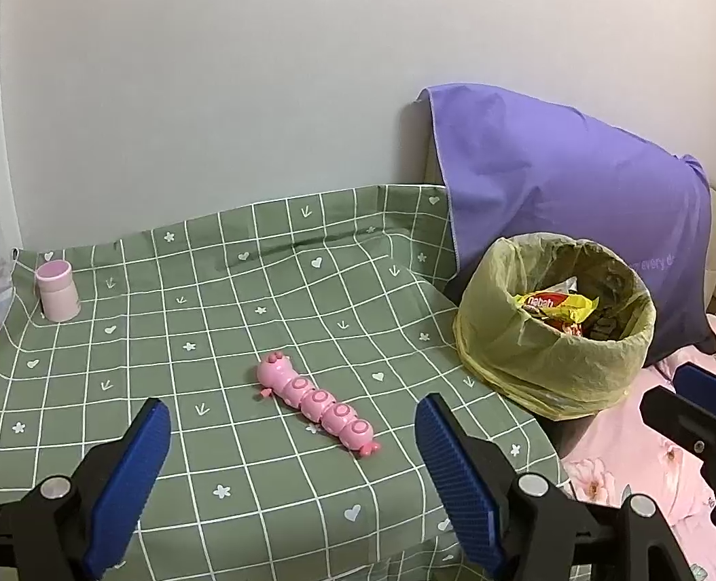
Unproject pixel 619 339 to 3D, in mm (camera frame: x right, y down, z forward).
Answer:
(346, 59, 467)

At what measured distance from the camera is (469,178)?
1.915 ft

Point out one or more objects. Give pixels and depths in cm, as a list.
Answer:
- bin (556, 334): 39.0 cm
- green checked cloth (172, 344): 44.4 cm
- pink caterpillar toy (316, 404): 37.9 cm
- small pink jar (57, 289): 41.5 cm
- purple pillow (565, 192): 60.7 cm

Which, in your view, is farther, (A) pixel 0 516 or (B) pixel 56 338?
(B) pixel 56 338

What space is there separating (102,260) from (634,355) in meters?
0.670

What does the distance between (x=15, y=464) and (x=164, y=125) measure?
432 millimetres

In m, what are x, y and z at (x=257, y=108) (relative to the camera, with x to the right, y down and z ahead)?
(-0.125, -0.243, 0.505)

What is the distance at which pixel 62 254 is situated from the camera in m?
0.476

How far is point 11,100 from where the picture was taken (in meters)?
0.347

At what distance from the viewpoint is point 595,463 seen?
50.6 cm

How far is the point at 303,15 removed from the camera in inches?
18.09

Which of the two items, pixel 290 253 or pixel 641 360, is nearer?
pixel 641 360

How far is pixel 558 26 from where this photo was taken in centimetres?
60.7

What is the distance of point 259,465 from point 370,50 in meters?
0.535

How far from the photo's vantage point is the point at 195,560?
0.839ft

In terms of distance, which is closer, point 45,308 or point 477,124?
point 45,308

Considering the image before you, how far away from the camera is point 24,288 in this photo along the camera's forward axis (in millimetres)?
404

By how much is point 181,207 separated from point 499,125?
483mm
